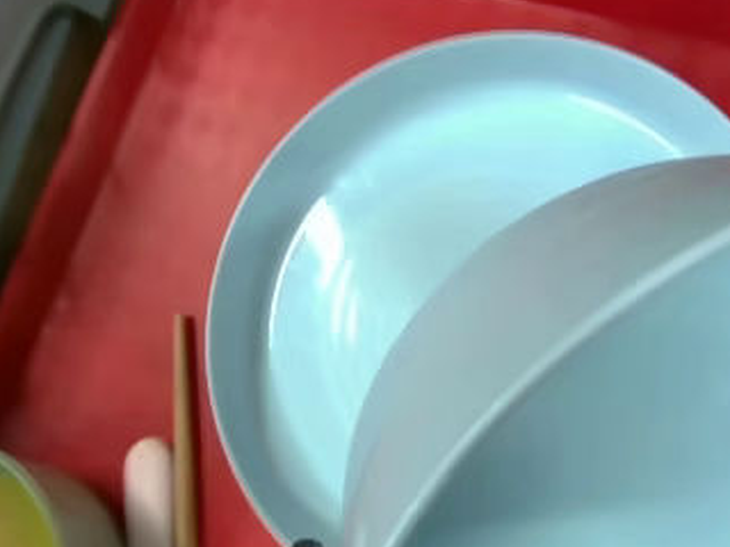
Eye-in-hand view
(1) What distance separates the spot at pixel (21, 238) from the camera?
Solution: About 32.7 cm.
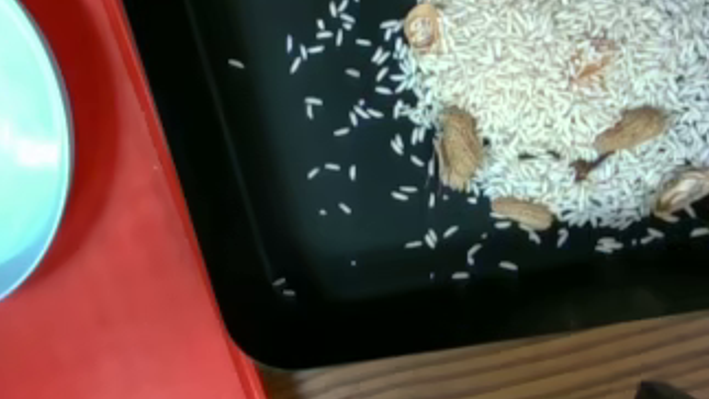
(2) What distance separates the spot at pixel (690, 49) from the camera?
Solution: About 26.4 cm.
